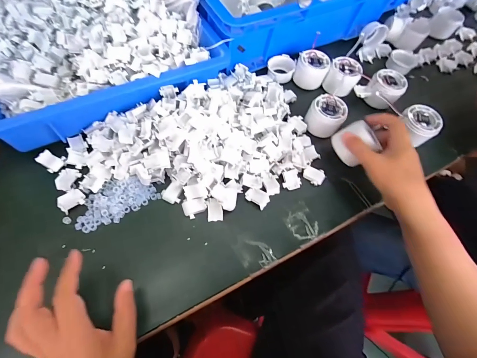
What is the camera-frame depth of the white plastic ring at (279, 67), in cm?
51.2
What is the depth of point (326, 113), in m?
0.42
